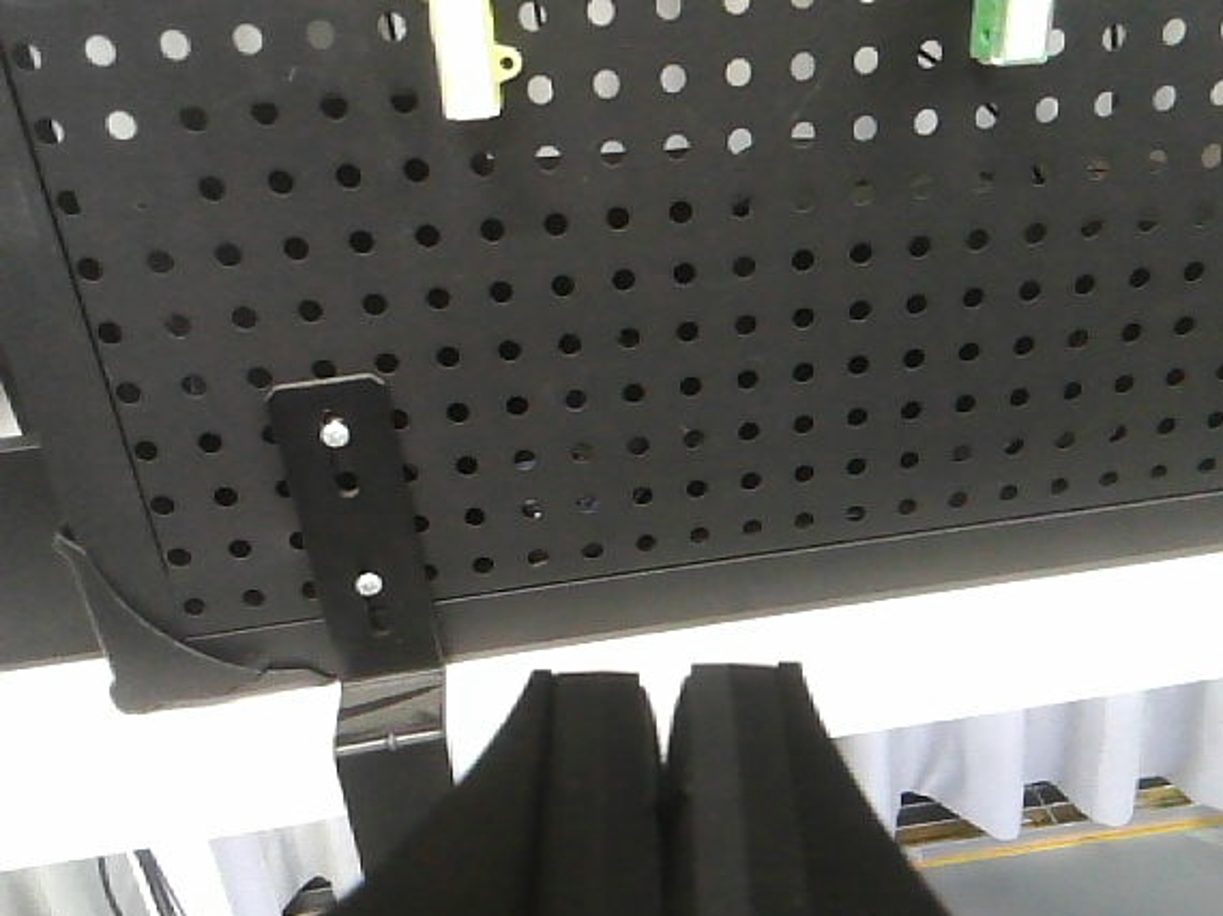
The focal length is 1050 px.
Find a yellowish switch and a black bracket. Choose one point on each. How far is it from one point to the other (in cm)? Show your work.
Yellowish switch: pixel (466, 54), depth ≈ 23.1 cm
Black bracket: pixel (359, 537), depth ≈ 29.5 cm
Gap in the image plane ≈ 11.7 cm
Depth gap = 29.5 - 23.1 = 6.4 cm
Total distance = √(gap in the image plane² + depth gap²) = √(11.7² + 6.4²) = 13.3 cm
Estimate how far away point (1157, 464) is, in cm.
32.9
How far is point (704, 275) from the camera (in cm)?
28.2
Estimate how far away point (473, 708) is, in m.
0.309
